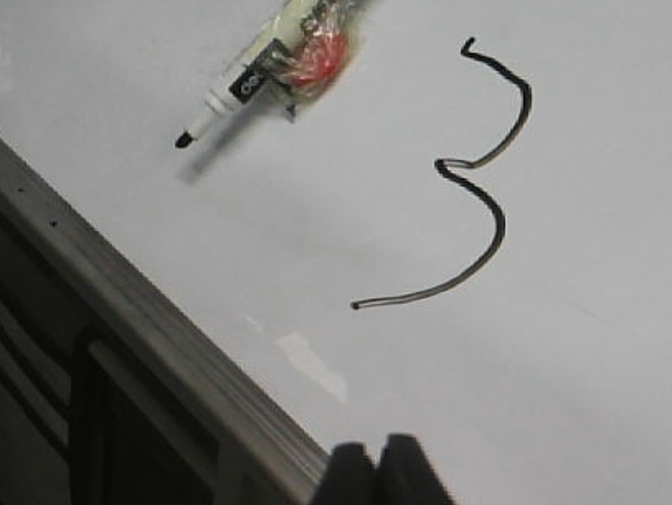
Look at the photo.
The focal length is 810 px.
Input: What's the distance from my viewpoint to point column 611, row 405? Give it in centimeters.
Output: 24.0
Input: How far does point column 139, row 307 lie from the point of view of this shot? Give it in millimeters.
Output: 328
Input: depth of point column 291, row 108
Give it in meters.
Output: 0.342
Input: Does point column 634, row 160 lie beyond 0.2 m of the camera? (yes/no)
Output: Yes.
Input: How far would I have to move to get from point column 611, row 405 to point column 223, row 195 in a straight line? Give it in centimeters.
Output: 17.8
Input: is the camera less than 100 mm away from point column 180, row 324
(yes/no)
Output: No.
